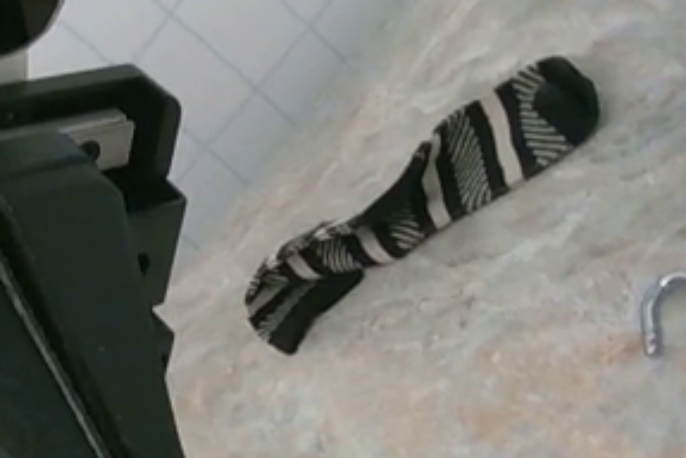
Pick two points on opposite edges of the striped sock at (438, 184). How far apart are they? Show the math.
Real size ≈ 25.0 cm
Endpoints: (248, 321), (587, 79)
Apparent size = sqrt((587 - 248)^2 + (321 - 79)^2) = 417 px
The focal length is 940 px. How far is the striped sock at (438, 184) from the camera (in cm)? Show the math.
Depth = focal length * real size / apparent size = 940 * 25.0 / 417 = 56.4 cm
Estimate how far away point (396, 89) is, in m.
0.679
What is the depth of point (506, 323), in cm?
46.0
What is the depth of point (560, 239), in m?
0.466
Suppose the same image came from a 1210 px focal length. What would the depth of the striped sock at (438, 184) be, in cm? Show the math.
Depth = focal length * real size / apparent size = 1210 * 25.0 / 417 = 72.5 cm
